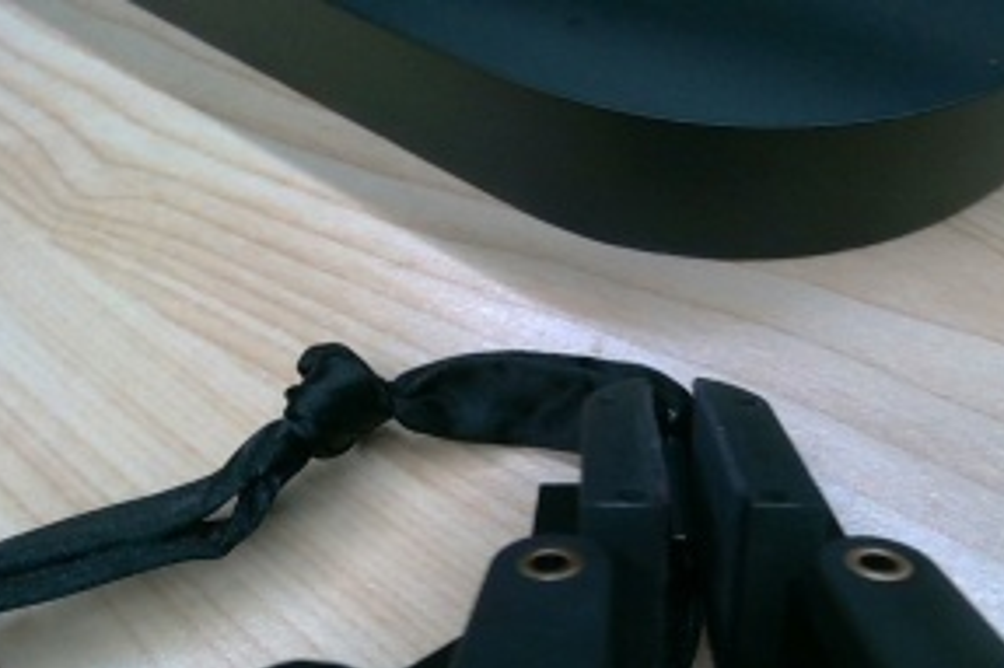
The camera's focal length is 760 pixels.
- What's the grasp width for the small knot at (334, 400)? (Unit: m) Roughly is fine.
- 0.01 m
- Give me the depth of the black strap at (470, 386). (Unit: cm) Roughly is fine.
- 10 cm
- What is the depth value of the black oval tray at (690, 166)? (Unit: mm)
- 110 mm
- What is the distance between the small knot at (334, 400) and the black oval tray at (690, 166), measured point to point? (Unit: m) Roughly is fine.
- 0.06 m
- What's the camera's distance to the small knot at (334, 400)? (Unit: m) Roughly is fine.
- 0.09 m
